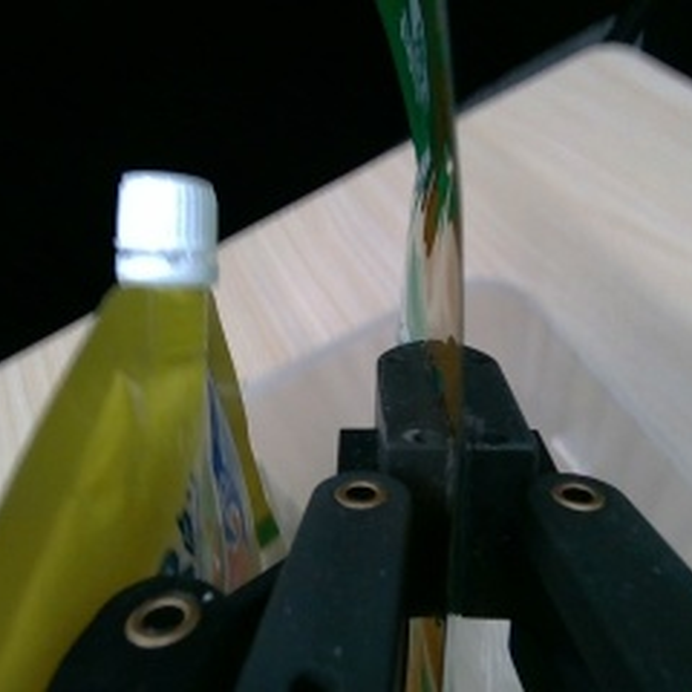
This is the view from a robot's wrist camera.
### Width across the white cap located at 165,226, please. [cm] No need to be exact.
2

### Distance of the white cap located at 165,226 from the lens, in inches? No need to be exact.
5

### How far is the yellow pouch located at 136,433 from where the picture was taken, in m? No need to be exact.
0.11

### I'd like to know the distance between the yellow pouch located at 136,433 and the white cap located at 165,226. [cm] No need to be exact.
4

